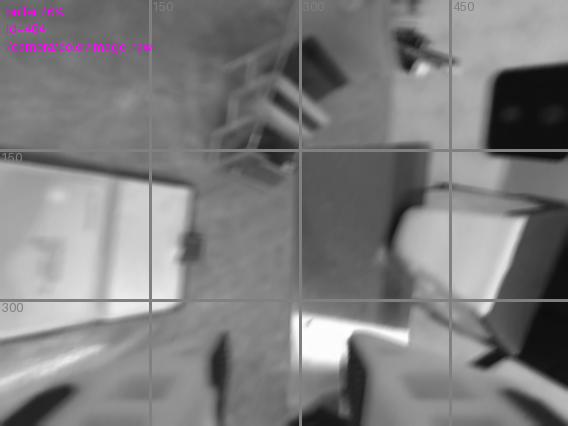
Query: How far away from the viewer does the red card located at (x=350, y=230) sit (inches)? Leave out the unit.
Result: 4
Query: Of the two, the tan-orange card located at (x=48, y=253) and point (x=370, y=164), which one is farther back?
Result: tan-orange card located at (x=48, y=253)
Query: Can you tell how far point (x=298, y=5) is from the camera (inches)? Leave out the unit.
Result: 16
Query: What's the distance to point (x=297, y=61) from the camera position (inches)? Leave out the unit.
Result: 12
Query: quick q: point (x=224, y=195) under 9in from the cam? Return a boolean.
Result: False
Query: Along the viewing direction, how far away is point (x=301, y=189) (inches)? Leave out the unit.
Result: 4
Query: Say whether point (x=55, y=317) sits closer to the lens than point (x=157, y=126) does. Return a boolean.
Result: True
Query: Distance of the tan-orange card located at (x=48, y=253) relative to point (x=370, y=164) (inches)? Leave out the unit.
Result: 8
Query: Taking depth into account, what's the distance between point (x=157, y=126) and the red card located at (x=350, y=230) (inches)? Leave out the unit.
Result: 8
